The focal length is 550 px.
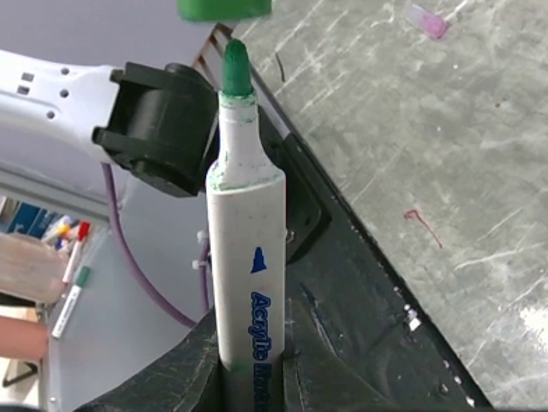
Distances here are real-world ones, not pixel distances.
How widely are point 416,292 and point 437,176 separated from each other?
75mm

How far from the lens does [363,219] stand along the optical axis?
388mm

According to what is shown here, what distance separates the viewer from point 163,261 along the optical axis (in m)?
0.615

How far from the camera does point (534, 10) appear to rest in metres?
0.333

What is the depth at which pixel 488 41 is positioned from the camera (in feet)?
1.156

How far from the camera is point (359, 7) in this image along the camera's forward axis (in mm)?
479

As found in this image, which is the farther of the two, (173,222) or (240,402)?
(173,222)

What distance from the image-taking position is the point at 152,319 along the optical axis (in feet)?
1.942

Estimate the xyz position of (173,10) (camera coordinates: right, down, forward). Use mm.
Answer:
(-122, -236, 680)

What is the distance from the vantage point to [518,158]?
307 millimetres

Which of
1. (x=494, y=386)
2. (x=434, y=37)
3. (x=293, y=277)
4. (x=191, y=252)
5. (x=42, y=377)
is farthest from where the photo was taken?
(x=42, y=377)

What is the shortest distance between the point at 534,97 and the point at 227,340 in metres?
0.278

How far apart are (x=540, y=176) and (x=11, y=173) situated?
0.632 meters

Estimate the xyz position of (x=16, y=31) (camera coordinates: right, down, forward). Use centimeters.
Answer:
(-29.1, -19.6, 63.0)

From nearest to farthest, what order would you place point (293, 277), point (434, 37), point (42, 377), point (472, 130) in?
point (472, 130) → point (434, 37) → point (293, 277) → point (42, 377)

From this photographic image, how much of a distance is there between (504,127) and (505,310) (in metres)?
0.108

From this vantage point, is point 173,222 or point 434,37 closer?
point 434,37

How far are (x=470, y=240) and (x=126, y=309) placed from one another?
462mm

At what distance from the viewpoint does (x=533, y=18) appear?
331mm

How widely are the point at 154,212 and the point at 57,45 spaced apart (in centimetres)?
22.4

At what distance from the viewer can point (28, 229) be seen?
1.030 meters

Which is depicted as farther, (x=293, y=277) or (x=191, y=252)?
(x=191, y=252)

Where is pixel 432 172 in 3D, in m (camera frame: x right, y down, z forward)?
(0.102, -0.021, 0.353)
